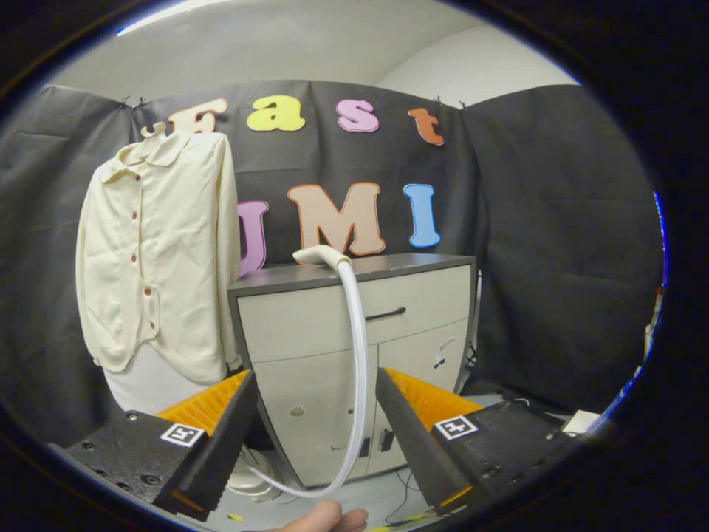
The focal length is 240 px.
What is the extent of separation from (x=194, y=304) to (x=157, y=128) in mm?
507

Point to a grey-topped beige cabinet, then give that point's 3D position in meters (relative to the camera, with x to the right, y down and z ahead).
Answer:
[409, 318], at (0.112, 0.117, 0.466)

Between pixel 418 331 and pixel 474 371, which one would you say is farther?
pixel 474 371

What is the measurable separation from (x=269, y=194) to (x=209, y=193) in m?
0.395

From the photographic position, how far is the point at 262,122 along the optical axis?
735 millimetres

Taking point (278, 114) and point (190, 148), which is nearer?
point (190, 148)

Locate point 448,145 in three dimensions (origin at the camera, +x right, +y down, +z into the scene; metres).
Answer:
(0.490, -0.677, 0.999)

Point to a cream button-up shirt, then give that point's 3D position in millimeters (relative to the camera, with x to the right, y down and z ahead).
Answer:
(158,251), at (-362, -36, 343)

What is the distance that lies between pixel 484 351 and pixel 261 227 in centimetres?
139.0

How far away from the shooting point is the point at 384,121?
0.892 meters

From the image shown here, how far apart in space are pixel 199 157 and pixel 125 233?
0.240 m

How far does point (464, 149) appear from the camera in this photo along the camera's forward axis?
99.9cm

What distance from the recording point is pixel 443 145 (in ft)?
3.250

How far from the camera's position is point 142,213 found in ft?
1.096

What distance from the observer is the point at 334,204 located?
83.7 cm

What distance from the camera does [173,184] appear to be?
35.6cm

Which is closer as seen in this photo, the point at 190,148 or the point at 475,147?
the point at 190,148

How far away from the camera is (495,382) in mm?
1139

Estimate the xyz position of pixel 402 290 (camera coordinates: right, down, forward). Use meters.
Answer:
(0.092, 0.053, 0.456)
